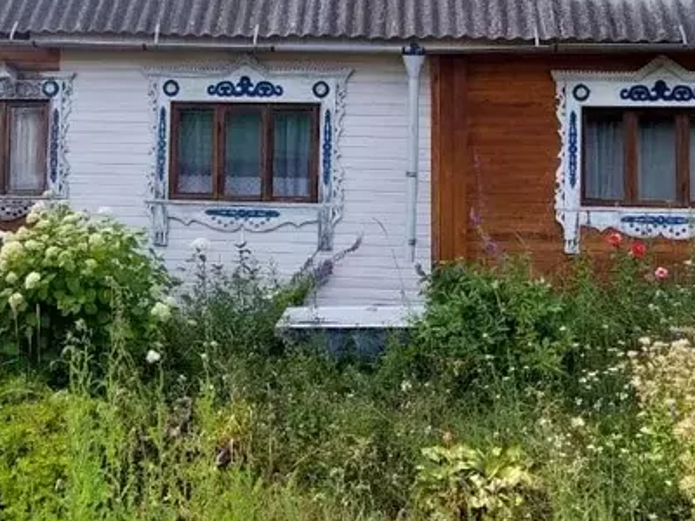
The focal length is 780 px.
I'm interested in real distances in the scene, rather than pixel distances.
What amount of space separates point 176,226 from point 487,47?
144 inches

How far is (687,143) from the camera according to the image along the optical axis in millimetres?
7952

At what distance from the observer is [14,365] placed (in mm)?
5310

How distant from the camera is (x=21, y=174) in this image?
8320mm

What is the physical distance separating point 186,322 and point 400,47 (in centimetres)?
340

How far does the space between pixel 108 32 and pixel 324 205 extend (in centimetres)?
279

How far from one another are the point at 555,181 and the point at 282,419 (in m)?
4.53

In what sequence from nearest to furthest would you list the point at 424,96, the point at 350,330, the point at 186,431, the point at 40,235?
1. the point at 186,431
2. the point at 40,235
3. the point at 350,330
4. the point at 424,96

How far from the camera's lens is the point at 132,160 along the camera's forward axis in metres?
8.09

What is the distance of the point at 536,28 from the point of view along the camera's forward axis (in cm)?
745

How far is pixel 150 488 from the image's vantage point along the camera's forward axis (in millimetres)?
3522

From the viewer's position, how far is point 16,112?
326 inches

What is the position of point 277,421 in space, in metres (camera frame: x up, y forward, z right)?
(-0.90, 4.61, -0.41)

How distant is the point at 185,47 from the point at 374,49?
195cm

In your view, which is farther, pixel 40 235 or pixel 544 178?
pixel 544 178

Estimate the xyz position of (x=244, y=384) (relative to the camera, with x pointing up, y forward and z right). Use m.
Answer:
(-0.74, 4.90, -0.64)

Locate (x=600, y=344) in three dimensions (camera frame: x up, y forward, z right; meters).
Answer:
(-0.60, 5.97, 1.88)

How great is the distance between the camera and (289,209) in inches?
316

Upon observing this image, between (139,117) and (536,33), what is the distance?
4130mm

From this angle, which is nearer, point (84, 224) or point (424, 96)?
point (84, 224)

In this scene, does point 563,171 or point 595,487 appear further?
point 563,171

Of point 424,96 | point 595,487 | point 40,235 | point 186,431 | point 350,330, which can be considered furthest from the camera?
point 424,96

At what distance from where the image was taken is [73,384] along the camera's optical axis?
434cm
